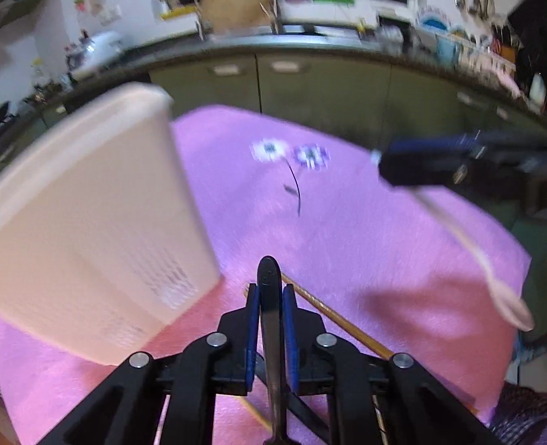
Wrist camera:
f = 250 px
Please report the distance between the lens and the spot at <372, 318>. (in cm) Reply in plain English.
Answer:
The estimated depth of the spot at <372, 318> from the camera is 17.4 cm.
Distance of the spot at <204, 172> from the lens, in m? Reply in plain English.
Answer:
From the viewpoint of this photo, the spot at <204, 172> is 0.302 m away.
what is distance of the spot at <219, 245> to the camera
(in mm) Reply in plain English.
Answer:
The spot at <219, 245> lies at roughly 227 mm from the camera.
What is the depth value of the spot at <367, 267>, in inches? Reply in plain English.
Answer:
Measured from the camera, the spot at <367, 267> is 8.0 in away.
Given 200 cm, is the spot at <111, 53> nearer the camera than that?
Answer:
Yes.
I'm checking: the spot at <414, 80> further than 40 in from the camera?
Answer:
No.
